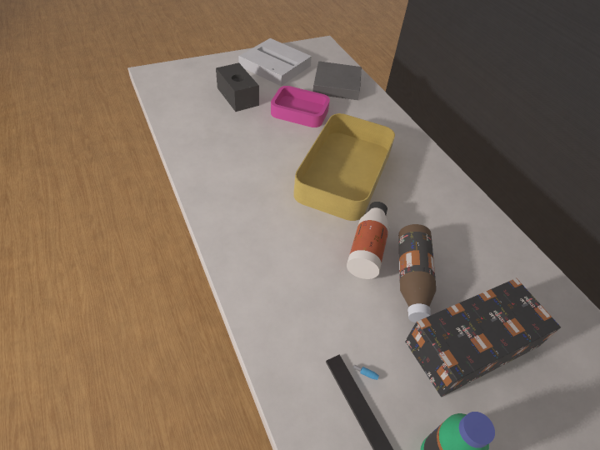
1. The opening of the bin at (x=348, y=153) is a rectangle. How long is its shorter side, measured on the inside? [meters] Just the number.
0.13
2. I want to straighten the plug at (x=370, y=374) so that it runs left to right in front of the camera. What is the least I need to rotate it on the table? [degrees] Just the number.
25
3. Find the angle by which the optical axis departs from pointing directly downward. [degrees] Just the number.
40
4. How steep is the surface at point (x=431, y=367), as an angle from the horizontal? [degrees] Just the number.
90
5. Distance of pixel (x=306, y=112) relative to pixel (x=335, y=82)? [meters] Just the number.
0.12
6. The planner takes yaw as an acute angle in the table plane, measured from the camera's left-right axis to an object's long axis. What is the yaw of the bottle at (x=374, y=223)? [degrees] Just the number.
73
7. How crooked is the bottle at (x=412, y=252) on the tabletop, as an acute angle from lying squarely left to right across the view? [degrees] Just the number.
83
